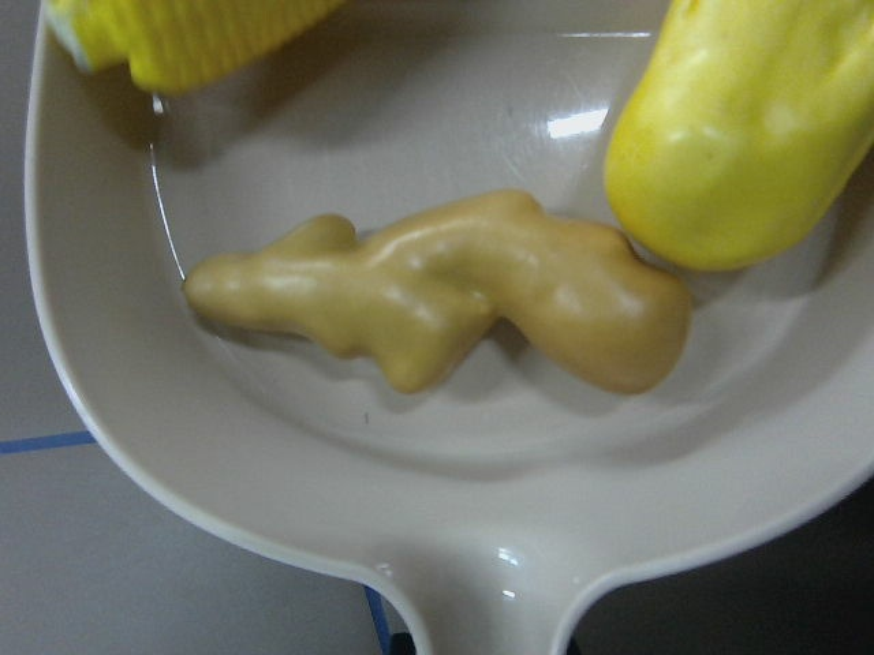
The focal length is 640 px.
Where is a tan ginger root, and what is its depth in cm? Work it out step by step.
Position in the image: (407, 296)
Edges: (185, 291), (687, 291)
Size in the image = 687 − 185 = 502 px
Physical size ≈ 14.9 cm
Distance from the camera = focal length × physical size ÷ size in the image = 640 × 14.9 ÷ 502 = 19.0 cm
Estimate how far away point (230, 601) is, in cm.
49.6
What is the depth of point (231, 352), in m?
0.203
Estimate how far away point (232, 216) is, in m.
0.205
